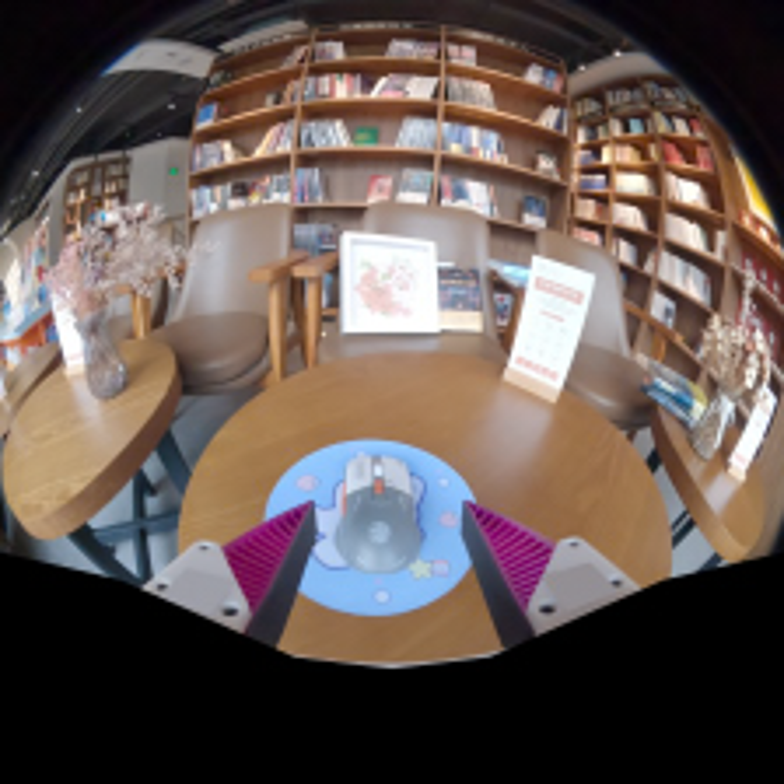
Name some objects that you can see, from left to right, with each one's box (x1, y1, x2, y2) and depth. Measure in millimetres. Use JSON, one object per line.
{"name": "brown leather chair", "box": [150, 203, 308, 396], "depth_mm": 867}
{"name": "round blue mat", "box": [266, 441, 476, 616], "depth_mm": 295}
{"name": "brown leather chair", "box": [294, 203, 508, 368], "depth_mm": 945}
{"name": "gray computer mouse", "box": [336, 455, 424, 574], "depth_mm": 213}
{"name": "white picture frame", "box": [340, 231, 441, 332], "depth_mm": 844}
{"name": "book", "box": [354, 126, 378, 147], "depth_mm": 1449}
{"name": "book", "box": [368, 175, 392, 203], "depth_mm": 1709}
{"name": "book", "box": [396, 168, 434, 203], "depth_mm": 1516}
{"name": "book", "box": [438, 266, 483, 332], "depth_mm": 924}
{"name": "white sign card", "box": [504, 256, 595, 402], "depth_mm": 402}
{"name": "book", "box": [522, 196, 546, 228], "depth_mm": 1587}
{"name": "brown leather chair", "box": [536, 228, 654, 430], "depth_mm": 798}

